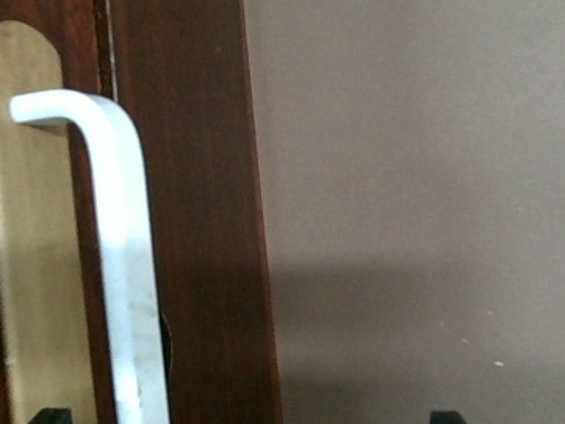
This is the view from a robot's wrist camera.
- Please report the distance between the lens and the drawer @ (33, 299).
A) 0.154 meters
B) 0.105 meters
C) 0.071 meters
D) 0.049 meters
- A
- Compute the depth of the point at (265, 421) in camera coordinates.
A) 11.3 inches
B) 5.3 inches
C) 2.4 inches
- A
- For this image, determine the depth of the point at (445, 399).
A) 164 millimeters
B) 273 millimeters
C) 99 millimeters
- B
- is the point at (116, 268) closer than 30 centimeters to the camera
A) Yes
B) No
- A
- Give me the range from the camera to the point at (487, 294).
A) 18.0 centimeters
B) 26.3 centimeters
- B
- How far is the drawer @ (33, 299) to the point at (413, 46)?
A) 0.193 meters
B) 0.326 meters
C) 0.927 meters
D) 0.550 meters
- A
